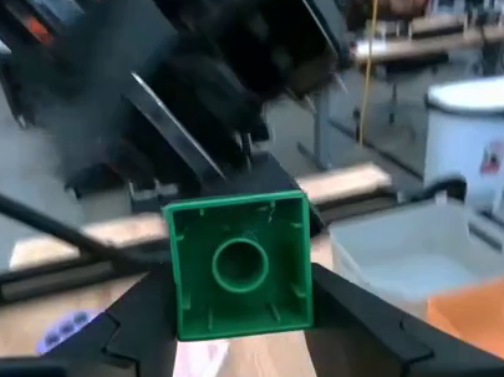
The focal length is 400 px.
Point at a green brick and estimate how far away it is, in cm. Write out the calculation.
Position in the image: (237, 280)
Edge pixels: (235, 196), (249, 334)
Size in the image = √((249 - 235)² + (334 - 196)²) = 139 px
True size ≈ 3.3 cm
Depth = focal length × true size / size in the image = 400 × 3.3 / 139 = 9.5 cm
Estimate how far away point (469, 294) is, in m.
0.443
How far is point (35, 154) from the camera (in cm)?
342.4
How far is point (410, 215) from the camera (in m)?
0.559
